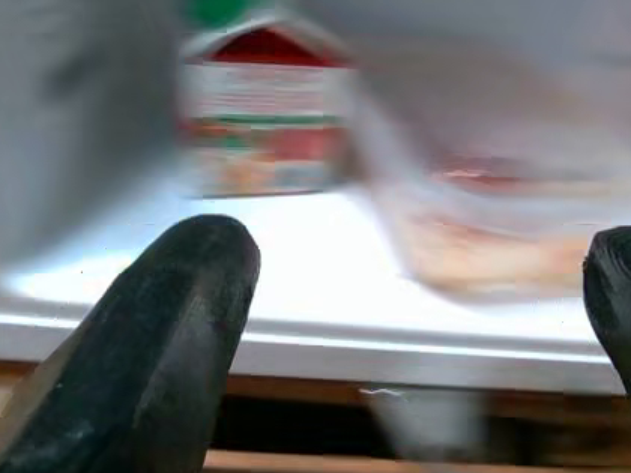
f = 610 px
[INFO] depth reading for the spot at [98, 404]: 5.9 centimetres
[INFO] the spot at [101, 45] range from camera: 30.8 centimetres
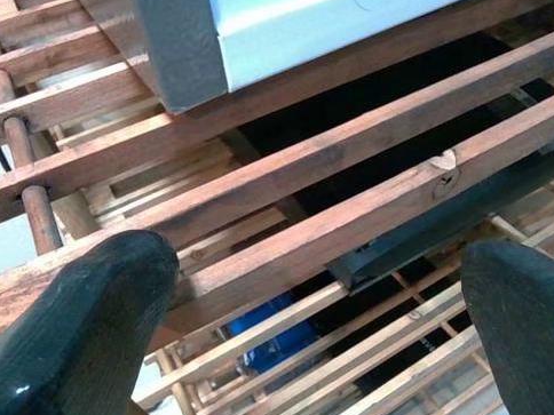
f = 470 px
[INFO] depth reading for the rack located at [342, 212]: 12.9 centimetres
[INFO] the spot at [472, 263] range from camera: 9.6 centimetres
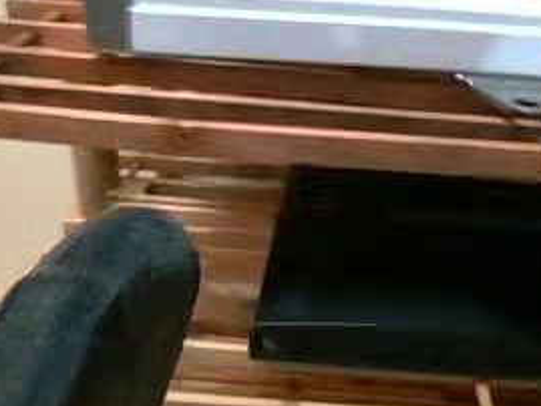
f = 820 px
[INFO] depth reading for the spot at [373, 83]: 40.2 centimetres
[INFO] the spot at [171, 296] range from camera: 9.2 centimetres
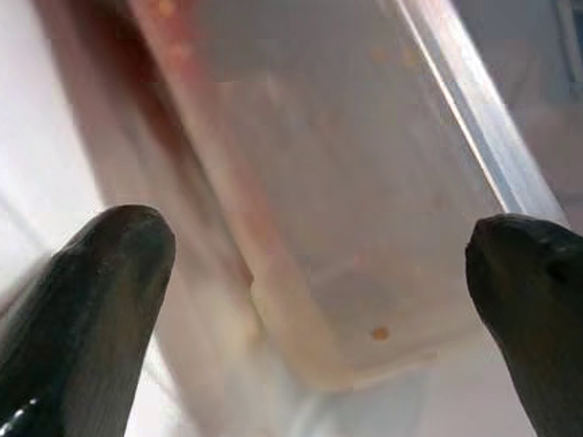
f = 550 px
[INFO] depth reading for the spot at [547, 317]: 7.9 centimetres
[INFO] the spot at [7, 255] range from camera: 8.8 centimetres
